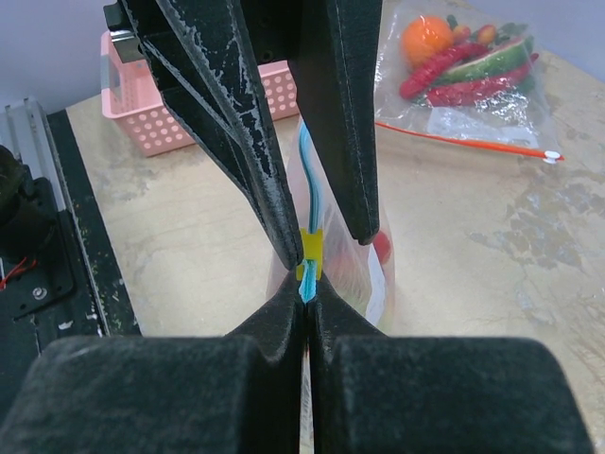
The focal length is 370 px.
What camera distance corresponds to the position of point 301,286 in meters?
0.115

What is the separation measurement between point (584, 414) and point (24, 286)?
58.4 centimetres

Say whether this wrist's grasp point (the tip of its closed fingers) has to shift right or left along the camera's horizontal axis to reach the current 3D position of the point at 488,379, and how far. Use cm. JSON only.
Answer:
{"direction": "right", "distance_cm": 1.7}

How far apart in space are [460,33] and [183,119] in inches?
21.10

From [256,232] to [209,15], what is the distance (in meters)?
0.371

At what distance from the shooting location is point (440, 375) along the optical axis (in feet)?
0.105

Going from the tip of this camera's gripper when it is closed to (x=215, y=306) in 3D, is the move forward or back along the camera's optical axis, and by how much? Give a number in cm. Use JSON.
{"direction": "forward", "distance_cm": 25.2}

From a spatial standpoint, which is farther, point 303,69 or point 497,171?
point 497,171

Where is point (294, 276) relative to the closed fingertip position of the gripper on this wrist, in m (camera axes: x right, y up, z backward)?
(-0.004, 0.001, 0.025)

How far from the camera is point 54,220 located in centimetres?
46.5

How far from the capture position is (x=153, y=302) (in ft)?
1.346

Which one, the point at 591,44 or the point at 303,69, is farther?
the point at 591,44

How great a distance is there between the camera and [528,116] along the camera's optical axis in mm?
474

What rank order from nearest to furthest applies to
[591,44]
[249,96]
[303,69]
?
[249,96] < [303,69] < [591,44]

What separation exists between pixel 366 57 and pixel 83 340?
8.7 centimetres

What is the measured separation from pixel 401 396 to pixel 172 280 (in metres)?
0.426

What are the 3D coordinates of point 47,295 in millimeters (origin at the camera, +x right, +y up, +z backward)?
(-293, -71, -411)

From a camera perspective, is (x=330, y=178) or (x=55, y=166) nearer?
(x=330, y=178)

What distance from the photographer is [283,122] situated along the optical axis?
0.540 metres

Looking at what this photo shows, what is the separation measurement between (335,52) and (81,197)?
0.519 metres

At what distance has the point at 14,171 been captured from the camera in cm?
37.6

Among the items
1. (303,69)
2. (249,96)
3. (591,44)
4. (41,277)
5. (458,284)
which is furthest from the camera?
(591,44)

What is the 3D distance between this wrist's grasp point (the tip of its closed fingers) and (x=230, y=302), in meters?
0.274

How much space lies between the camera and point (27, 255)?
0.437 m

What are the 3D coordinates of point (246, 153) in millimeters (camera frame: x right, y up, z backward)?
(-16, 20, -93)

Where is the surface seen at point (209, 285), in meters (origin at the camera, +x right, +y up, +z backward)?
(-0.111, -0.059, -0.416)

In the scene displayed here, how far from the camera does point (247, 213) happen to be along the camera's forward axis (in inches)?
18.16
